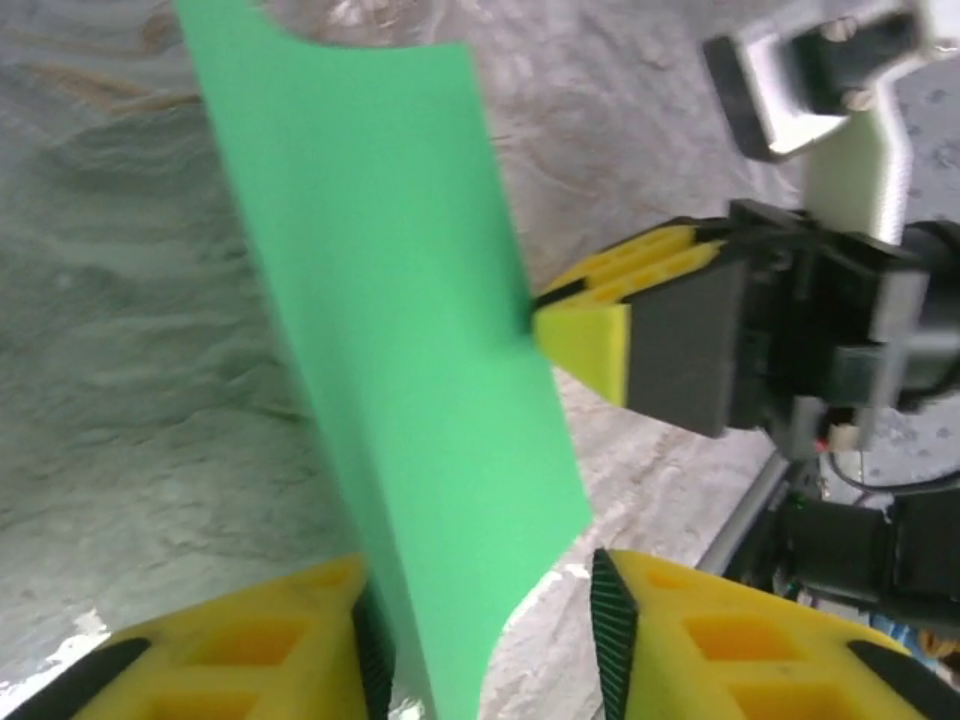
**Question:** What forward advance puts the fingertips level with the green paper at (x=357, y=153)? Use centimetres.
**Answer:** 10 centimetres

**Question:** Which direction, left or right, aligns the end effector with the green paper?
**Answer:** Left

**Question:** Find how much the green paper is above or below the end effector axis, per the wrist camera. Use centimetres.
**Answer:** Up 5 centimetres

